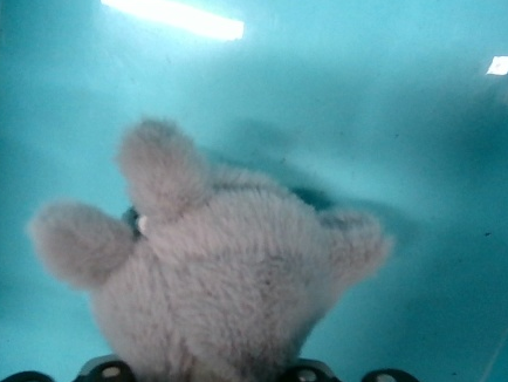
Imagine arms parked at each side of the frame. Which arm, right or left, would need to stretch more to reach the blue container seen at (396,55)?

Left.

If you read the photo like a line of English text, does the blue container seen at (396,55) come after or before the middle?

After.

